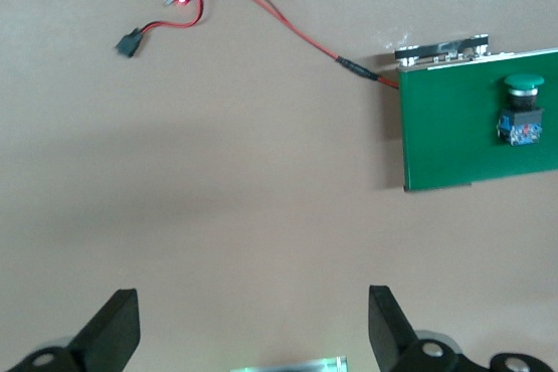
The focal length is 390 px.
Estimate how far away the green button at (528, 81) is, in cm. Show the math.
Physical size ≈ 4.3 cm
Edge pixels: (505, 81), (544, 81)
Size in pixels = 544 − 505 = 39 px
Distance = focal length × physical size ÷ size in pixels = 390 × 4.3 ÷ 39 = 43.0 cm
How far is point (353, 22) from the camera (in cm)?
49.6
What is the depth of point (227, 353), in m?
0.630
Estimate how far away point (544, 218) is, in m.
0.580
